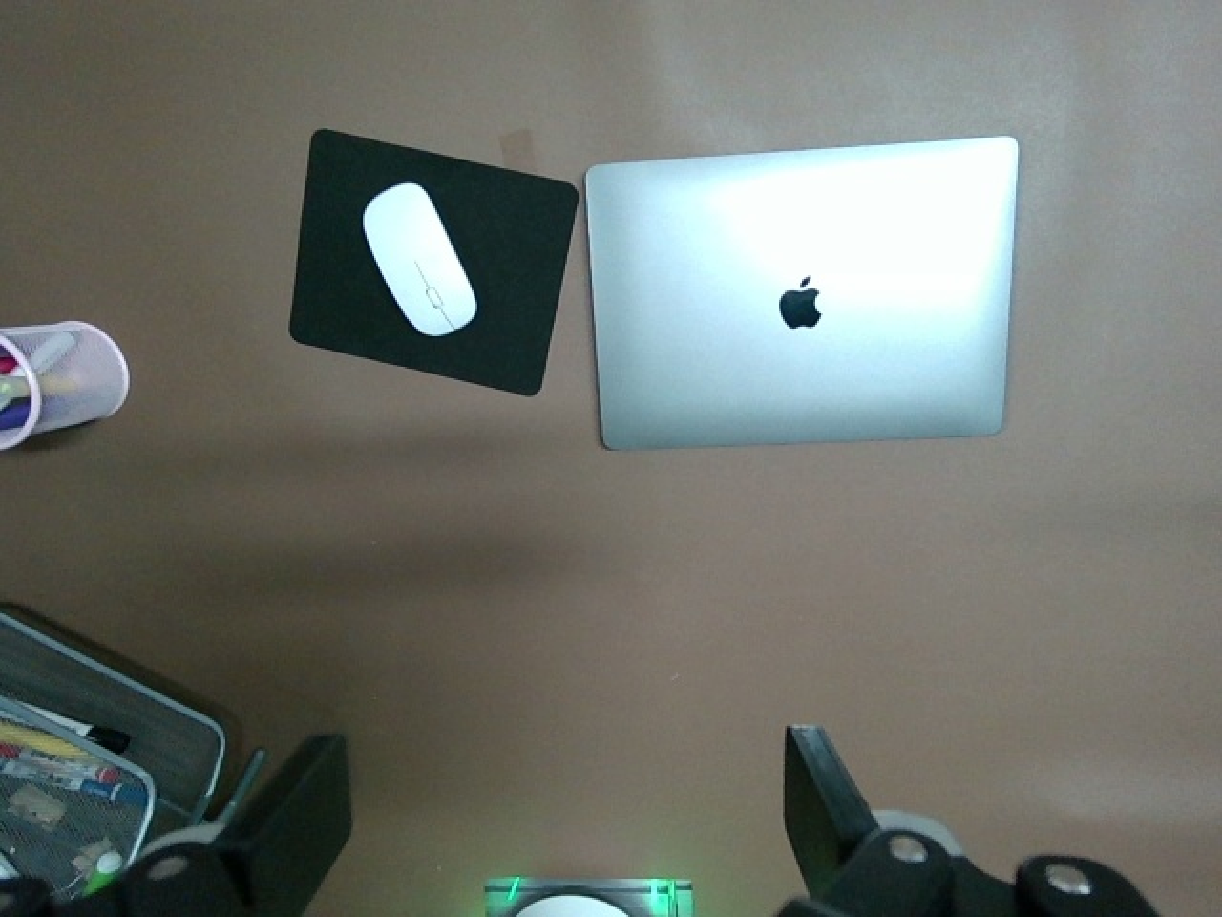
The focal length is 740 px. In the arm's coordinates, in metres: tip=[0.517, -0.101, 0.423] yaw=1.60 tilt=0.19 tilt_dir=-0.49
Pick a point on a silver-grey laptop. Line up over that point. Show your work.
Silver-grey laptop: at (812, 295)
Going straight down, the gripper lands at: (655, 409)
Error right in the image: about 0.117 m
Error up in the image: about 0.085 m
Image right, in the arm's axes = (cos(yaw), sin(yaw)) = (cos(1.60), sin(1.60)) = (-0.029, 1.000)
Image up, in the arm's axes = (-sin(yaw), cos(yaw)) = (-1.000, -0.029)
Move = error right * image right + error up * image up = 0.117 * (-0.029, 1.000) + 0.085 * (-1.000, -0.029) = (-0.088, 0.115) m
Target = tip + move = (0.517, -0.101) + (-0.088, 0.115) = (0.429, 0.014) m
Distance to move = sqrt((-0.088)^2 + 0.115^2) = 0.145 m
Lined up before moving (within 0.02 m)? 0.145 >= 0.02, so no
